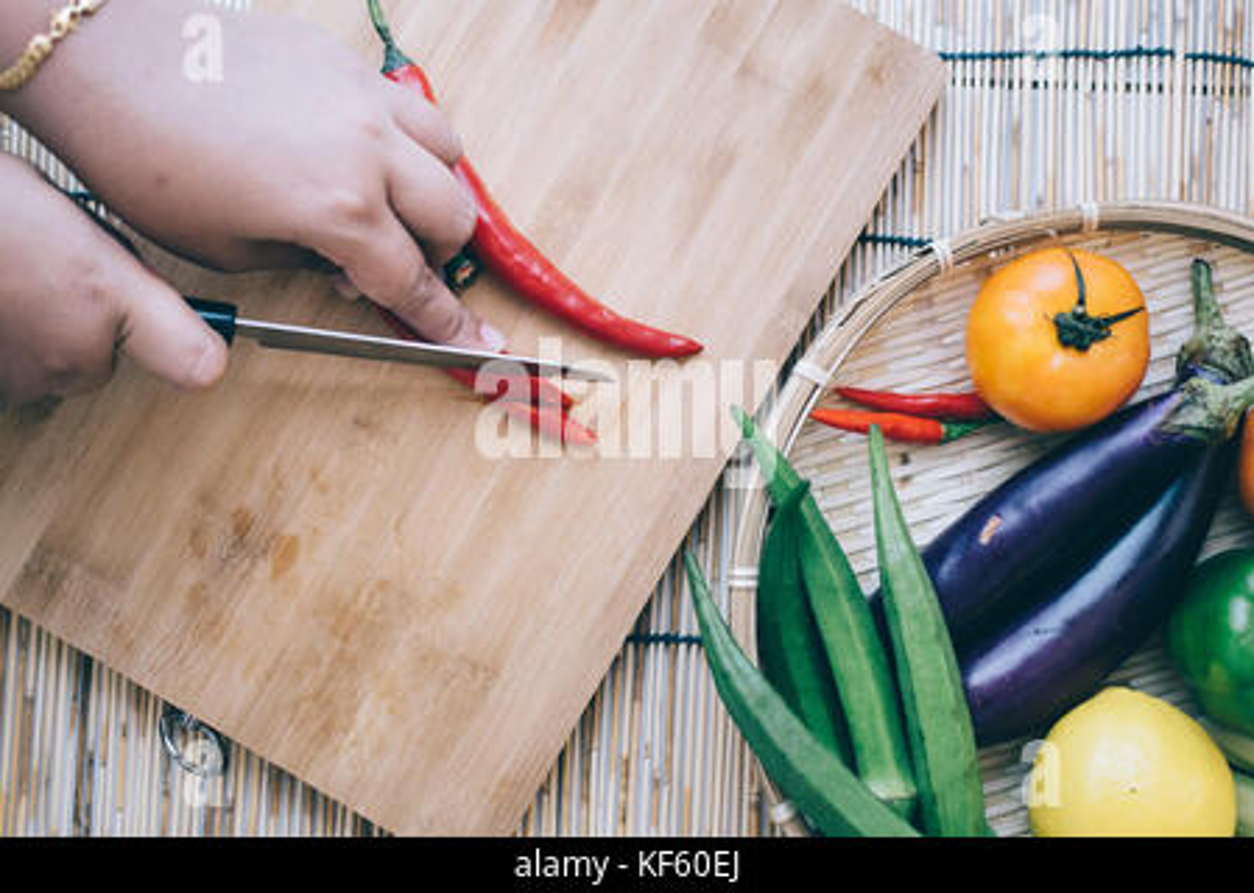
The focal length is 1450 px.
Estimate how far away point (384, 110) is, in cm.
48.9
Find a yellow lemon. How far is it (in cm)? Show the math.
Position in the image: (1129, 774)
Edges: (1034, 766), (1233, 779)
Span in the image = √((1233 − 1034)² + (779 − 766)²) = 199 px
Real span ≈ 6.3 cm
Depth = focal length × real span / span in the image = 1450 × 6.3 / 199 = 45.9 cm
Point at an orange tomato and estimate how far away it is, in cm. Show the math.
Position in the image: (1059, 339)
Edges: (984, 400), (1132, 277)
Span in the image = √((1132 − 984)² + (400 − 277)²) = 192 px
Real span ≈ 6.4 cm
Depth = focal length × real span / span in the image = 1450 × 6.4 / 192 = 48.3 cm
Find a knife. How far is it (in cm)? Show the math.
Position in the image: (372, 344)
Edges: (188, 299), (607, 378)
Span in the image = √((607 − 188)² + (378 − 299)²) = 426 px
Real span ≈ 14.7 cm
Depth = focal length × real span / span in the image = 1450 × 14.7 / 426 = 50.0 cm
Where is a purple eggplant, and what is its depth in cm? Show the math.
Position in the image: (1093, 612)
Edges: (976, 735), (1233, 447)
Span in the image = √((1233 − 976)² + (735 − 447)²) = 386 px
Real span ≈ 13.0 cm
Depth = focal length × real span / span in the image = 1450 × 13.0 / 386 = 48.8 cm
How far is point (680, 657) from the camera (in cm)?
54.3
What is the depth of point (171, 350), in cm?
47.8
